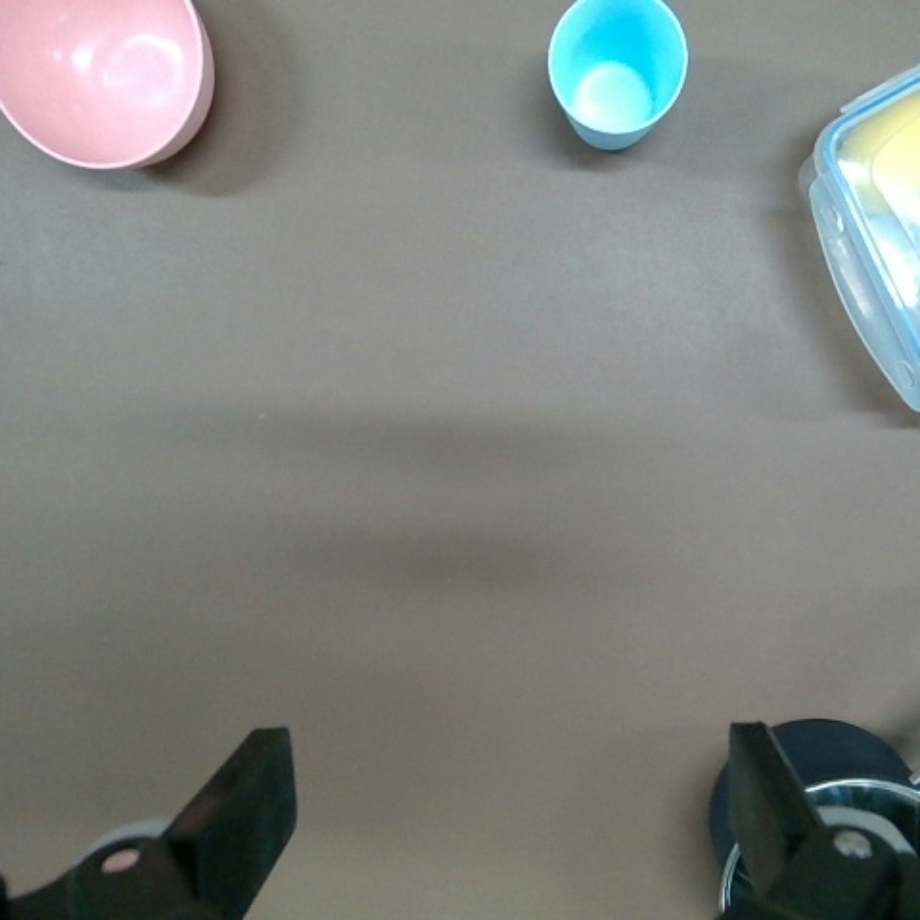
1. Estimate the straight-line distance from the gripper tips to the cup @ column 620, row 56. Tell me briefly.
That's about 446 millimetres.
